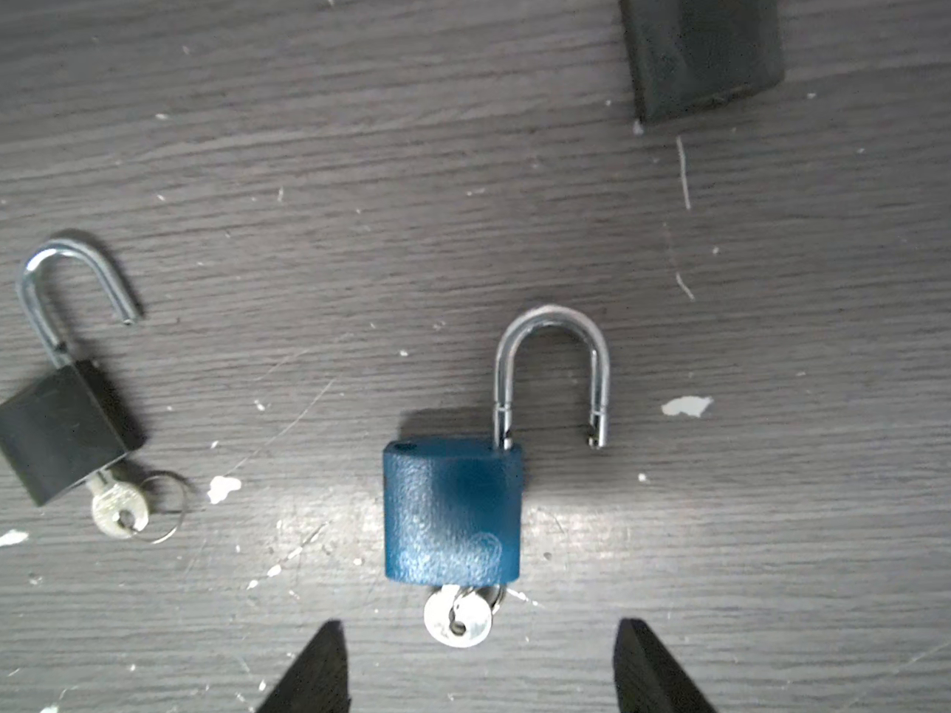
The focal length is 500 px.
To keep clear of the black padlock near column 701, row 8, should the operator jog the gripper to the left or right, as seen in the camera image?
Left.
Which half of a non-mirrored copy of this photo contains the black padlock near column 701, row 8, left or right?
Right.
